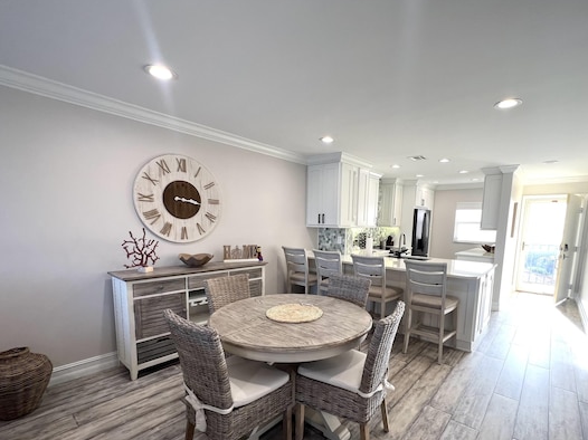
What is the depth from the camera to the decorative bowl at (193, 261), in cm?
305.7
